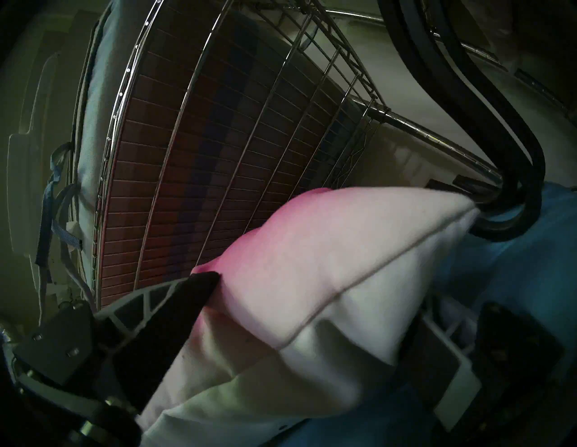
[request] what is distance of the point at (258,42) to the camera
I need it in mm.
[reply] 208mm
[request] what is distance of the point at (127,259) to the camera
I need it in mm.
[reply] 251mm
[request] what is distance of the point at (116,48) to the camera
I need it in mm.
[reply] 148mm
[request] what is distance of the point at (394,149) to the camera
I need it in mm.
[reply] 532mm
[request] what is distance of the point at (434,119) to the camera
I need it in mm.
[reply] 478mm
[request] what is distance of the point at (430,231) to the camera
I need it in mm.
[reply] 63mm
